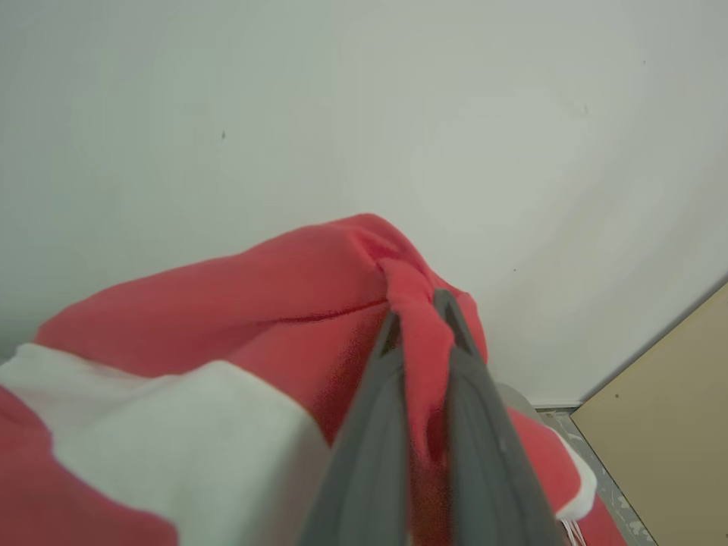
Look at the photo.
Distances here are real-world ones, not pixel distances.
Prompt: What distance separates the point at <653, 285> from the point at <73, 255>? Use a full sentence.
Response: distance from the point at <653, 285> to the point at <73, 255> is roughly 121.7 cm

Prompt: Please identify which of the point at <297, 189> and the point at <554, 390> is nearest the camera. Use a full sentence.
Response: Between the point at <297, 189> and the point at <554, 390>, the one that comes first in depth is the point at <297, 189>.

Prompt: Measure the straight-line distance from the point at <554, 390> to the point at <297, 189>. Use a full sentence.
Response: Between the point at <554, 390> and the point at <297, 189>, the distance is 109.8 cm.

Prompt: Using depth, how far is the point at <546, 281> from the point at <593, 183>? Use a full sentence.
Response: A straight line from the point at <546, 281> to the point at <593, 183> would be 23.8 cm long.

Prompt: Which is further off, the point at <653, 285> or the point at <593, 183>? Use a full sentence.
Response: As for the point at <653, 285> and the point at <593, 183>, the farther away is the point at <653, 285>.

